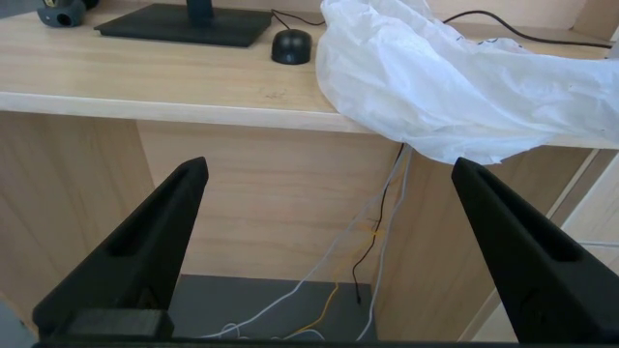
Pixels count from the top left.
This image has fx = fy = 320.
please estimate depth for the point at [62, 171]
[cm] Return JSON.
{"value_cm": 60.1}

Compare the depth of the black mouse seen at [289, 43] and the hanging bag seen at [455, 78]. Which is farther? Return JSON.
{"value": "black mouse"}

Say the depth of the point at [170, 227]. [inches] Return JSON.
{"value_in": 3.6}

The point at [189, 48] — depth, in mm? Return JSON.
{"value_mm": 431}

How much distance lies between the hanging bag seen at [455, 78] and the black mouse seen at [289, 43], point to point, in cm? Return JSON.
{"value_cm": 23.7}

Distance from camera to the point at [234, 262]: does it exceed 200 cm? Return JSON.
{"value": false}

